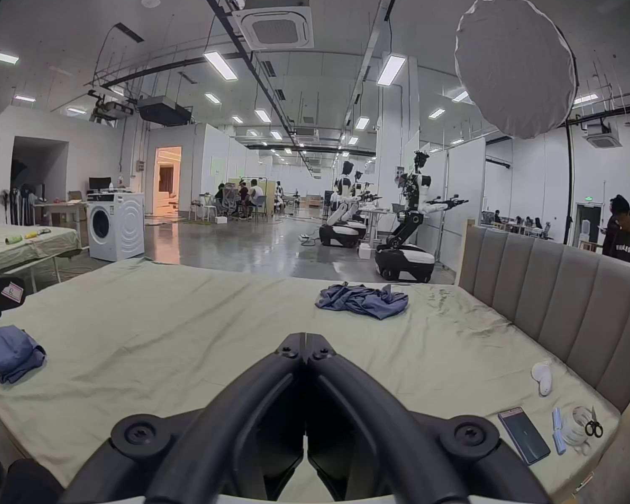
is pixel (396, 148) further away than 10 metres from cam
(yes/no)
no
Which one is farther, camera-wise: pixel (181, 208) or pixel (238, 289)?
Pixel (181, 208) sits farther back.
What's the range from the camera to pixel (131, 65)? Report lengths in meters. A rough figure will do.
It's about 4.4 metres away.
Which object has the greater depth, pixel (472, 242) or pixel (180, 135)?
It would be pixel (180, 135).
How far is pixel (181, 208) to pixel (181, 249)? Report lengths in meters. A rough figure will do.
Roughly 4.3 metres in a straight line.
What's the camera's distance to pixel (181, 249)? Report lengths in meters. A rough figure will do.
It's roughly 3.4 metres from the lens.
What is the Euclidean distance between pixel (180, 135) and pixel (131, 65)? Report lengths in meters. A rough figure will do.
approx 3.1 metres
